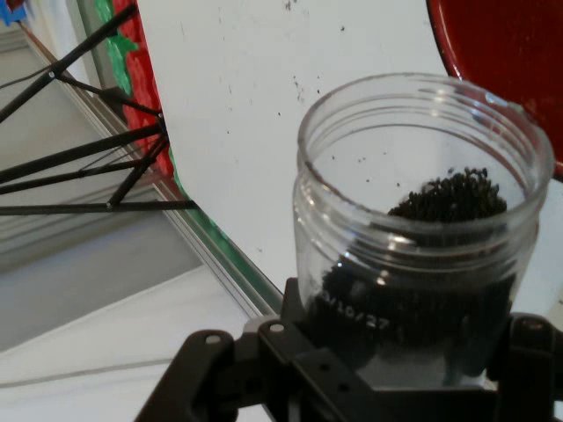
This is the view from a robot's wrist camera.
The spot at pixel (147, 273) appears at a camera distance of 105.3 cm.
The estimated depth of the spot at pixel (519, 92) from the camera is 21.8 cm.
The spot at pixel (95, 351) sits 89.7 cm from the camera.
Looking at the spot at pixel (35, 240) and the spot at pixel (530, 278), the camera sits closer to the spot at pixel (530, 278).
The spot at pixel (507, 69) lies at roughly 22.0 cm from the camera.
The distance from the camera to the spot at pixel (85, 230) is 117.5 cm.
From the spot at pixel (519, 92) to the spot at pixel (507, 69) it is 1.1 cm.
